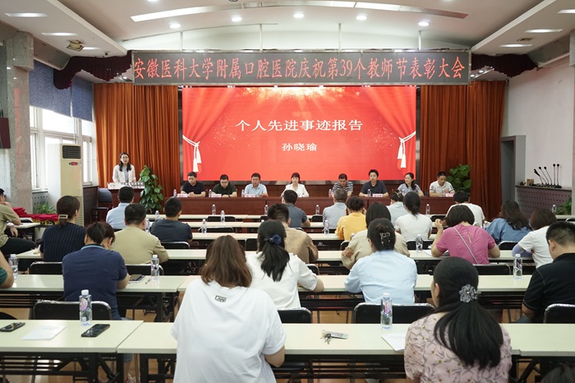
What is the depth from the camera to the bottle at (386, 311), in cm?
251.6
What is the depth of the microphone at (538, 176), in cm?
982.8
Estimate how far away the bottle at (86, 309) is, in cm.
246.9
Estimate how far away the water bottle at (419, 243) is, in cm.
472.4
